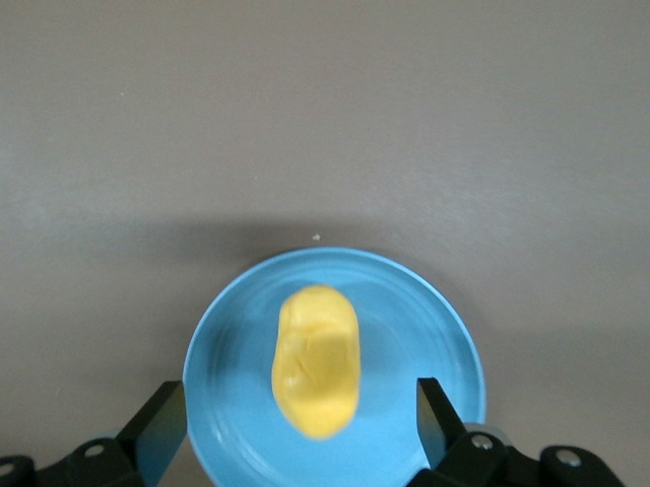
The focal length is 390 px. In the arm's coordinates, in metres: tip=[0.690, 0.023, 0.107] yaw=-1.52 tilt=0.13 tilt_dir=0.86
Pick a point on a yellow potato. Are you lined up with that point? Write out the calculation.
Yellow potato: at (317, 362)
Where the gripper would land: (317, 346)
Offset right in the picture ≈ -0.001 m
Offset up in the picture ≈ -0.010 m
Picture right, in the arm's axes = (cos(yaw), sin(yaw)) = (cos(-1.52), sin(-1.52)) = (0.051, -0.999)
Picture up, in the arm's axes = (-sin(yaw), cos(yaw)) = (0.999, 0.051)
Move = offset right × picture right + offset up × picture up = -0.001 × (0.051, -0.999) + (-0.010) × (0.999, 0.051) = (-0.010, 0.000) m
Target = tip + move = (0.690, 0.023) + (-0.010, 0.000) = (0.680, 0.023) m
Length of the move = √((-0.010)² + 0.000²) = 0.010 m
Lined up (within 0.02 m)? 0.010 < 0.02, so yes
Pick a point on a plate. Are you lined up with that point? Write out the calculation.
Plate: at (413, 335)
Where the gripper would land: (317, 346)
Offset right in the picture ≈ 0.060 m
Offset up in the picture ≈ -0.006 m (measured in the arm's xy plane; from this camera angle, the point appears above the landing spot)
Picture right, in the arm's axes = (cos(yaw), sin(yaw)) = (cos(-1.52), sin(-1.52)) = (0.051, -0.999)
Picture up, in the arm's axes = (-sin(yaw), cos(yaw)) = (0.999, 0.051)
Move = offset right × picture right + offset up × picture up = 0.060 × (0.051, -0.999) + (-0.006) × (0.999, 0.051) = (-0.003, -0.060) m
Target = tip + move = (0.690, 0.023) + (-0.003, -0.060) = (0.687, -0.037) m
Length of the move = √((-0.003)² + (-0.060)²) = 0.060 m
Lined up (within 0.02 m)? 0.060 ≥ 0.02, so no
